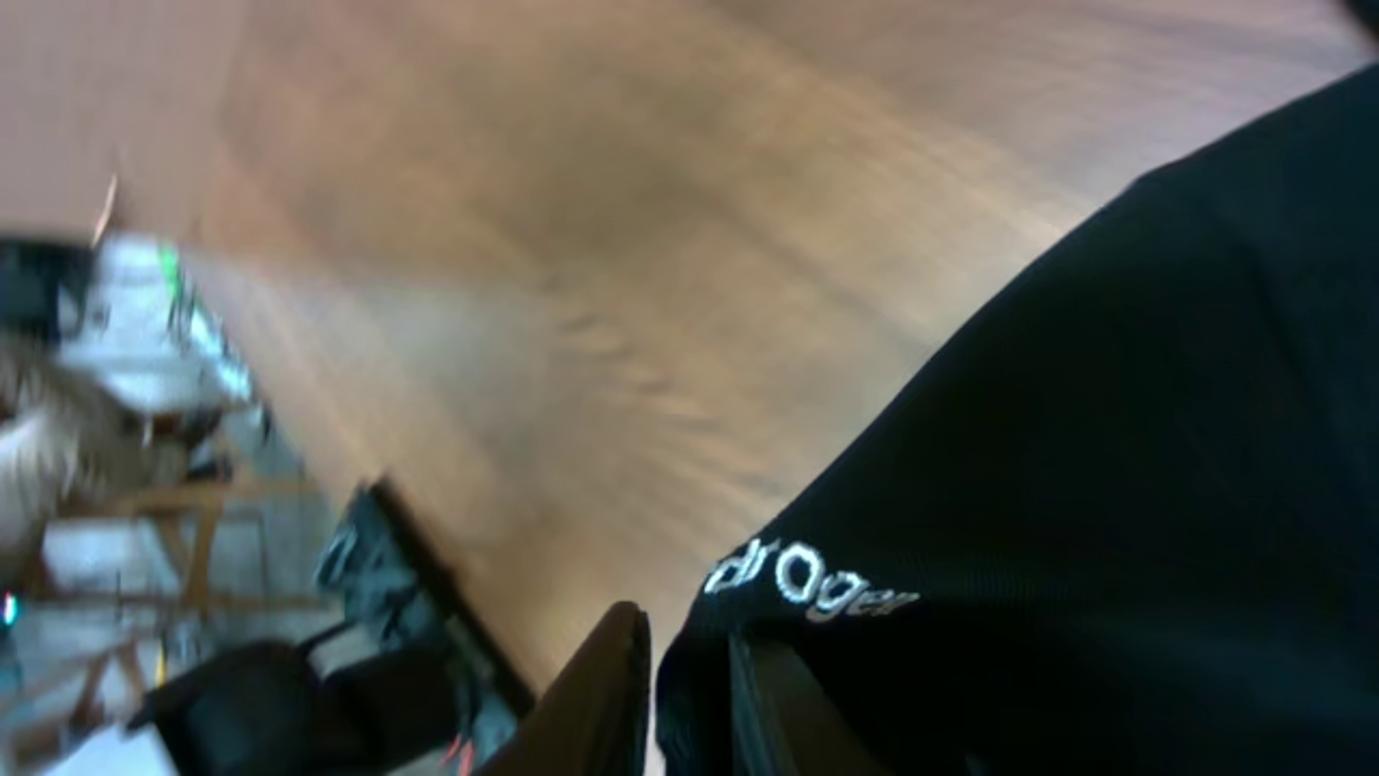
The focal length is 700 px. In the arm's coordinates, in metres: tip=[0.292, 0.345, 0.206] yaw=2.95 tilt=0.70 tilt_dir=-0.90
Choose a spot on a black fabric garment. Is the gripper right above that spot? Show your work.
Black fabric garment: pixel (1209, 365)
Spot straight below the gripper: (977, 476)
Error right in the image ≈ 0.073 m
Error up in the image ≈ 0.043 m
Image right, in the arm's axes = (cos(yaw), sin(yaw)) = (cos(2.95), sin(2.95)) = (-0.982, 0.190)
Image up, in the arm's axes = (-sin(yaw), cos(yaw)) = (-0.190, -0.982)
Move = error right × image right + error up × image up = 0.073 × (-0.982, 0.190) + 0.043 × (-0.190, -0.982) = (-0.080, -0.028) m
New position = tip + move = (0.292, 0.345) + (-0.080, -0.028) = (0.212, 0.317) m
Distance to move = √((-0.080)² + (-0.028)²) = 0.085 m
Lined up (within 0.02 m)? 0.085 ≥ 0.02, so no
